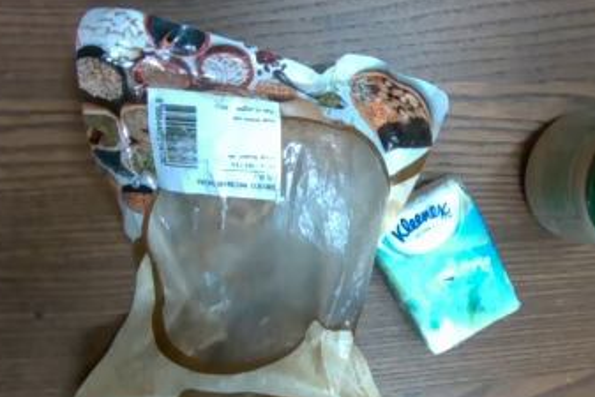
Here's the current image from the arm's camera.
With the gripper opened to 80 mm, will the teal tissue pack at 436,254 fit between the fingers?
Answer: yes
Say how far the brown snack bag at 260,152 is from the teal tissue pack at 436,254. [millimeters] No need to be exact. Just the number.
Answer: 99
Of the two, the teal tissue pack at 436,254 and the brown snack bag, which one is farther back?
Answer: teal tissue pack
